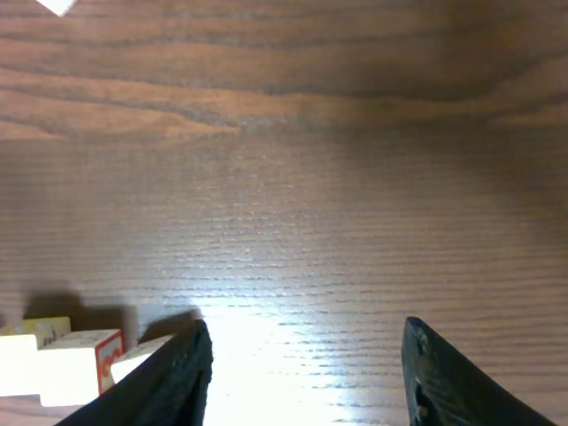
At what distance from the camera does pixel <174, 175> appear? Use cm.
22.1 centimetres.

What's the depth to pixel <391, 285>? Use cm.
21.3 centimetres.

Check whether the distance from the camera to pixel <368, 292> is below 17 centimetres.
No.

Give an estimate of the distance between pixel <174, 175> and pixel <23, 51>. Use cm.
11.4 centimetres.

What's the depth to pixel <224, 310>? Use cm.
22.1 centimetres.

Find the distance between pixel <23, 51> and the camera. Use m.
0.225 metres.

